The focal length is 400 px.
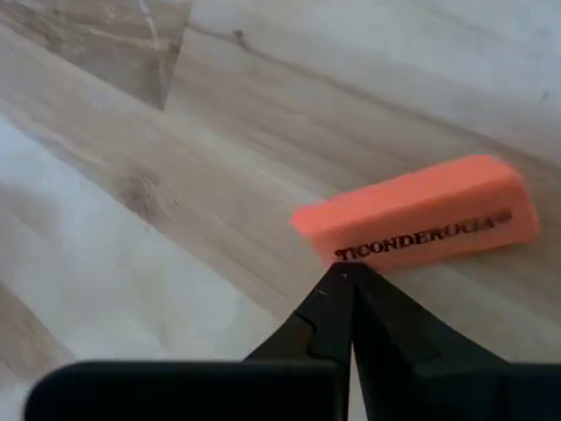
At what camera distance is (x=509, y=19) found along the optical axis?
90mm

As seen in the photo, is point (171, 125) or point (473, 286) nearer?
point (473, 286)

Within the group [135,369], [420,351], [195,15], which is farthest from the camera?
[195,15]

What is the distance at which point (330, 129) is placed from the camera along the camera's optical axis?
117 mm

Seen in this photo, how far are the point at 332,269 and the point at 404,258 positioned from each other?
19mm

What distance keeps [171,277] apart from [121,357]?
53 millimetres

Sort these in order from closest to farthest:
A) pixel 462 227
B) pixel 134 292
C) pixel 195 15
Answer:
pixel 462 227 < pixel 195 15 < pixel 134 292

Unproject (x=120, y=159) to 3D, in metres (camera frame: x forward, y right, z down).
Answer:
(0.171, -0.065, -0.021)

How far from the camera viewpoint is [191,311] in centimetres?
15.7

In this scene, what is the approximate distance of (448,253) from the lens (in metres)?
0.096

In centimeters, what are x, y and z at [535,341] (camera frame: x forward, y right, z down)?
(9.3, 6.2, 3.2)

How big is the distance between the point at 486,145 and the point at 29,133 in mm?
207

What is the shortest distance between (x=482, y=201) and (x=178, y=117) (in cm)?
10.9

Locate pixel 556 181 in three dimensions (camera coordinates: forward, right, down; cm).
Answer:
(8.7, 6.4, -0.7)

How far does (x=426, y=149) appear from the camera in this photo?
10.3cm

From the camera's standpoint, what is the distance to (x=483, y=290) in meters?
0.098

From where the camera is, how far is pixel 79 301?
19.7 centimetres

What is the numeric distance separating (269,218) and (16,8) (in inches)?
6.75

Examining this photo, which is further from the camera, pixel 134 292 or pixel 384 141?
pixel 134 292

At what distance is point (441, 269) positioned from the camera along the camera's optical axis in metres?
0.104

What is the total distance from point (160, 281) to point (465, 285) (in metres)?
0.115

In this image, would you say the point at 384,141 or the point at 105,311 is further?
the point at 105,311

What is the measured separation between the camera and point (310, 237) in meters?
0.105
